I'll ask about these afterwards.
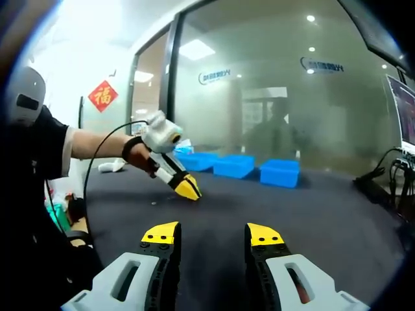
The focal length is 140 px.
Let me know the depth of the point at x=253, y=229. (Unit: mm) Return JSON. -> {"value_mm": 88}
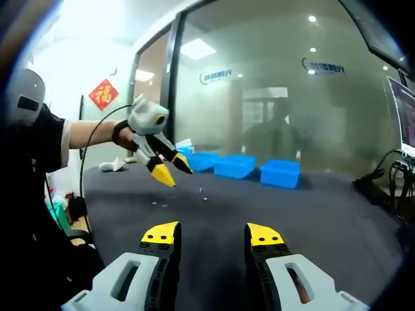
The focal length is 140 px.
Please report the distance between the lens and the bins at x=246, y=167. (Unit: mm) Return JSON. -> {"value_mm": 443}
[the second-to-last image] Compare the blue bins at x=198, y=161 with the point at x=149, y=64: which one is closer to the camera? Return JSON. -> {"value": "blue bins at x=198, y=161"}
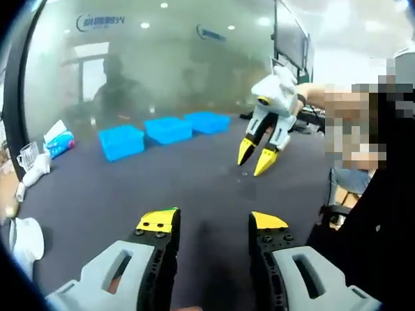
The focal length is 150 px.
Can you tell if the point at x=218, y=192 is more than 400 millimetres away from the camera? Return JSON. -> {"value": false}
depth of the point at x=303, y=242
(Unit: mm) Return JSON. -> {"value_mm": 135}
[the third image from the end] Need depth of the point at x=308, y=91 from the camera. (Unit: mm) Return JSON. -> {"value_mm": 471}
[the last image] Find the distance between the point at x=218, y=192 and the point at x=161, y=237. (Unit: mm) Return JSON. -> {"value_mm": 181}
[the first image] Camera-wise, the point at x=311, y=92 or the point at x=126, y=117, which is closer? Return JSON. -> {"value": "point at x=311, y=92"}
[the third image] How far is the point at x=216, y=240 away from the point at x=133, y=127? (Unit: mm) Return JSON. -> {"value_mm": 421}
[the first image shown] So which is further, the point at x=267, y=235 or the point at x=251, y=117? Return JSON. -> {"value": "point at x=251, y=117"}
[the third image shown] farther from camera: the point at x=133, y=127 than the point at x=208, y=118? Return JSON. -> {"value": false}
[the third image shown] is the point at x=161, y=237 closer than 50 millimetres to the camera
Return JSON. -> {"value": false}
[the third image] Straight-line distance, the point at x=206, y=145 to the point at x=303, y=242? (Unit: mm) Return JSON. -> {"value_mm": 353}
